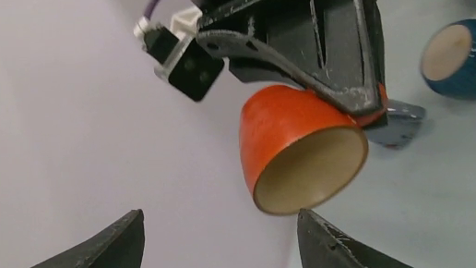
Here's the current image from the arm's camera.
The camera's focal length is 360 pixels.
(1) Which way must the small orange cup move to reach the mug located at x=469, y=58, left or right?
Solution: right
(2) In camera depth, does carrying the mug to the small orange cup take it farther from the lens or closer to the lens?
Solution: closer
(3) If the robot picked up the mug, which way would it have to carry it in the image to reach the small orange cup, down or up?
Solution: down
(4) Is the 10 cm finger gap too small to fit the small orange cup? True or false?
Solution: false
